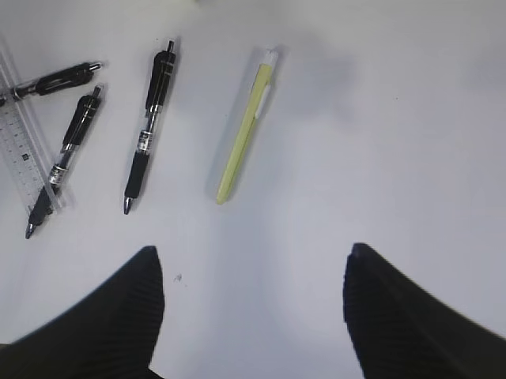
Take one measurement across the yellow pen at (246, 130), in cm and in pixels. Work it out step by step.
Actual size ≈ 12.6 cm
Edge pixels: (222, 203), (273, 51)
Size in the image = √((273 − 222)² + (203 − 51)²) = 160 px
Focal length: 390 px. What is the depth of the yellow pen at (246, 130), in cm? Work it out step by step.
Depth = focal length × actual size ÷ size in the image = 390 × 12.6 ÷ 160 = 30.7 cm
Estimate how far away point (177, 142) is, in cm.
32.5
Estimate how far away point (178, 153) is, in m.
0.325
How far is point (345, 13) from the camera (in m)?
0.297
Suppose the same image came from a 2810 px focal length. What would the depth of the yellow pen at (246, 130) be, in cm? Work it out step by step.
Depth = focal length × actual size ÷ size in the image = 2810 × 12.6 ÷ 160 = 221.3 cm
